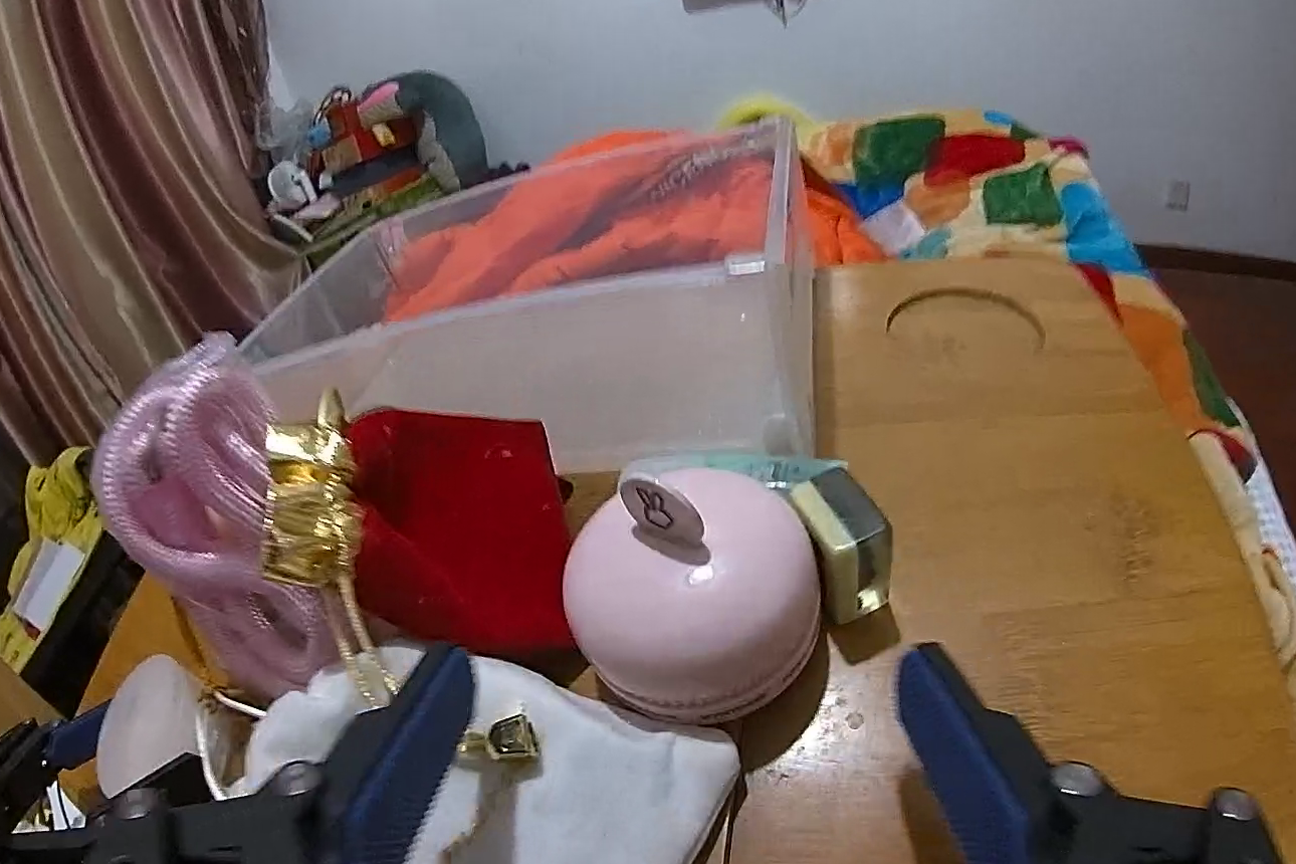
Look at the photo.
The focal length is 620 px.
Determine if the red pouch sits right or left of the pink round container at (689, 583) in the picture.
left
At a 10 centimeters opening, is the pink round container at (689, 583) too wide for the gripper fingers?
No.
